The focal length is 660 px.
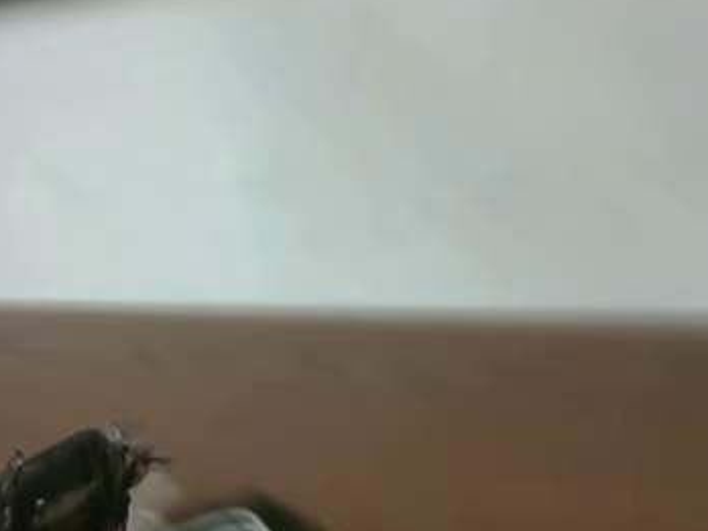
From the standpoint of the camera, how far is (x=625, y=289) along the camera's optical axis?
1.942 ft

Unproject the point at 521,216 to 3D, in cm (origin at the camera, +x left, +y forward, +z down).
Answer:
(-15.9, 60.7, -4.6)

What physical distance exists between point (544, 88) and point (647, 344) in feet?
0.79

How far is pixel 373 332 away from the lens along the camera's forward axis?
0.66 metres

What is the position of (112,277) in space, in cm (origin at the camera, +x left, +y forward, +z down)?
(28.8, 84.5, 1.4)

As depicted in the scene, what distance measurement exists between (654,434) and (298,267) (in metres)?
0.41

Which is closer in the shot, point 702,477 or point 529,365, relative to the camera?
point 702,477

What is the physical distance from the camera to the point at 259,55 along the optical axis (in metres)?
0.66

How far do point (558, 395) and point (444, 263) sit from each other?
204 mm

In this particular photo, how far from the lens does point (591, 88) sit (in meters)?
0.54

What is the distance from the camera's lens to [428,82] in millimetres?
597

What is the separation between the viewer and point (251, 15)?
25.37 inches

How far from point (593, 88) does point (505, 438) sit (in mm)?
303

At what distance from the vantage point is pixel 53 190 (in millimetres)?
832

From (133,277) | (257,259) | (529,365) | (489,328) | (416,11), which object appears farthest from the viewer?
(133,277)

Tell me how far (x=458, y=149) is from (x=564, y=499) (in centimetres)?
33.4

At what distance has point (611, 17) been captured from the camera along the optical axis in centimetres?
51.6

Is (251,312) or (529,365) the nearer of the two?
(529,365)

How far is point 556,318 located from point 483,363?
10.3 centimetres

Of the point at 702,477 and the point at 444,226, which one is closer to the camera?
the point at 702,477

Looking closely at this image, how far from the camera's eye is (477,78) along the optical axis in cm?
57.8

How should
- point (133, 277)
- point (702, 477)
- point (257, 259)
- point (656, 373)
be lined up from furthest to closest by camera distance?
point (133, 277) > point (257, 259) > point (656, 373) > point (702, 477)

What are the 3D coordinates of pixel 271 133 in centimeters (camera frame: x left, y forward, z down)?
(8.1, 68.2, -13.4)
